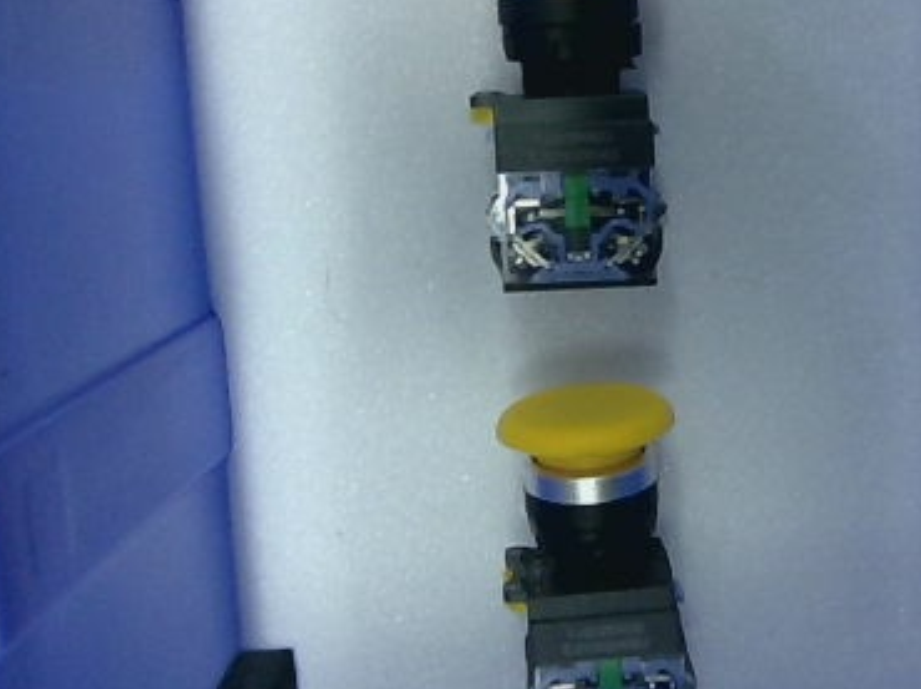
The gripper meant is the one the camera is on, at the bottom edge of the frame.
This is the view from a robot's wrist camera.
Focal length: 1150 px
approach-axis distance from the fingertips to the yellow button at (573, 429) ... 9 centimetres
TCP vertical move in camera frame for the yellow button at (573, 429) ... up
